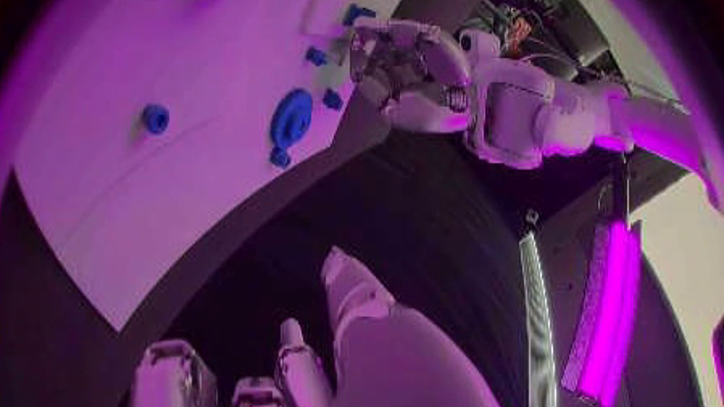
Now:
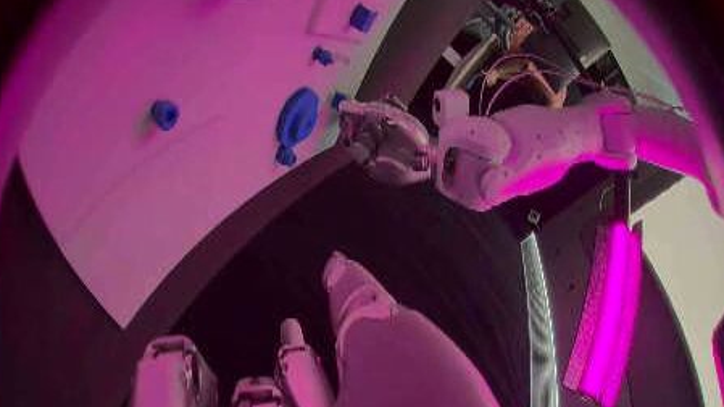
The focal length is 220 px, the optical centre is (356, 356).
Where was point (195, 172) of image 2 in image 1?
[190, 174]
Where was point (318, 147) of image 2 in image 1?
[313, 148]
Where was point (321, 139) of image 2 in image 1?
[316, 140]
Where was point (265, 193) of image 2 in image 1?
[261, 193]
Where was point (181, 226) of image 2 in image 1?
[176, 228]
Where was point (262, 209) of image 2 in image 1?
[258, 209]
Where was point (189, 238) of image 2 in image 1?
[185, 239]
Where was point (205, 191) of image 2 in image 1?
[200, 192]
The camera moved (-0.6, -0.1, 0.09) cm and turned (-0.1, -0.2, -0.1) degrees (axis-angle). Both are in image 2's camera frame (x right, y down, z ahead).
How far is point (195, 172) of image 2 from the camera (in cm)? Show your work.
In image 1: (190, 174)
Lens distortion: too large to triangulate
Estimated depth ≈ 12.8 cm
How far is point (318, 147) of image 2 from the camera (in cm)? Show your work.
In image 1: (313, 148)
Lens distortion: too large to triangulate
Estimated depth ≈ 29.2 cm
